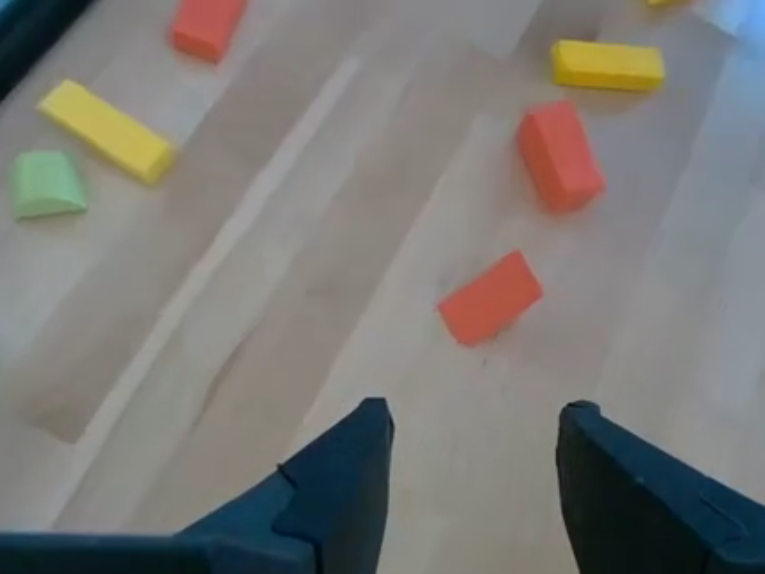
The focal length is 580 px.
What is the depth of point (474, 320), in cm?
33.1
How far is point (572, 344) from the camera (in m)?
0.348
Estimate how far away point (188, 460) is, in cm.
29.3
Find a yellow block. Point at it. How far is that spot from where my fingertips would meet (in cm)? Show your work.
Where the fingertips would meet: at (473, 429), depth ≈ 11.0 cm
Yellow block: at (126, 142), depth ≈ 32.1 cm
Ahead = object depth - fingertip depth = 32.1 - 11.0 = 21.1 cm
Right of the fingertips ≈ -17.4 cm
Down from the fingertips ≈ -12.3 cm
Distance = √(ahead² + right² + down²) = √(21.1² + (-17.4)² + (-12.3)²) = 30.0 cm
